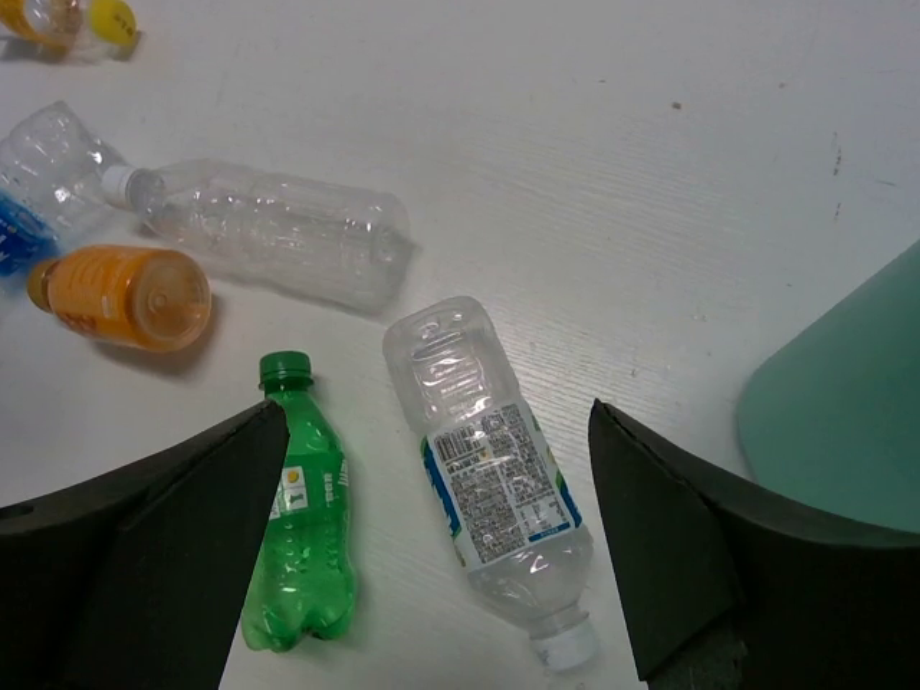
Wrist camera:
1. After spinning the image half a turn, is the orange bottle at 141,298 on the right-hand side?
yes
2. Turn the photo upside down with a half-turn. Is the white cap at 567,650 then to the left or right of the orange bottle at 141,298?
left
